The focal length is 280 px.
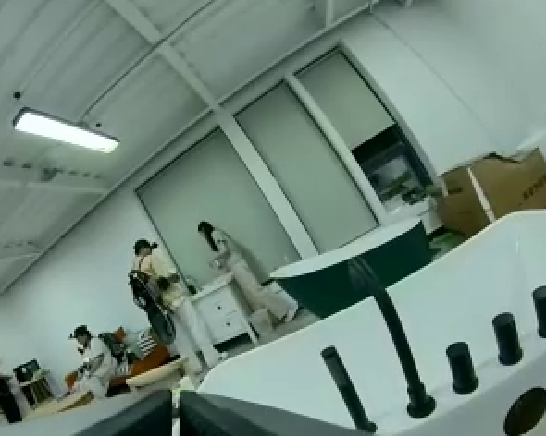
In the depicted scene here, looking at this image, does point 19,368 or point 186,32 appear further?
point 19,368

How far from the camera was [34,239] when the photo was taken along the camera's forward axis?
137.67 inches

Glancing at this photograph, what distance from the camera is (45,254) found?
12.390ft

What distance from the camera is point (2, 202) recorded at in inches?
88.52

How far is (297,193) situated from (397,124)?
1.536 m

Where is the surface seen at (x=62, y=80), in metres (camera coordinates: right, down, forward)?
(-1.602, -1.202, 1.727)

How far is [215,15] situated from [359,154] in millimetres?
2296

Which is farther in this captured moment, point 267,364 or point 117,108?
point 117,108

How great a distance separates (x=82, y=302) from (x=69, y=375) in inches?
49.92

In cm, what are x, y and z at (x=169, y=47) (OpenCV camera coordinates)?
(-79.1, -151.2, 213.3)

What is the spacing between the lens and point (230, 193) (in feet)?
12.131

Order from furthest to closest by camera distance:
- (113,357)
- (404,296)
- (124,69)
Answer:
(113,357)
(124,69)
(404,296)

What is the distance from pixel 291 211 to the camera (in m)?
3.527

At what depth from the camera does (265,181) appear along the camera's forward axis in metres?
3.567

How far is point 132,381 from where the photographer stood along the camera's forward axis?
107.6 cm

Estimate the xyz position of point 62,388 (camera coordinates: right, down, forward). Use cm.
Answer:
(-377.8, 329.5, 363.0)

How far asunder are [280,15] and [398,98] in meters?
1.643

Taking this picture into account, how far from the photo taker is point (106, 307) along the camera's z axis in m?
3.690

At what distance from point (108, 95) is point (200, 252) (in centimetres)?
234.3

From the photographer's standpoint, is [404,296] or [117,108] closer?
[404,296]

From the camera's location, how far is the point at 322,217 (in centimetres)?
358.0

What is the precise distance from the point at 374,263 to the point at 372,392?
5.191ft

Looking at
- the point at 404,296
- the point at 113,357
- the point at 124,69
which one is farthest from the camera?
the point at 113,357
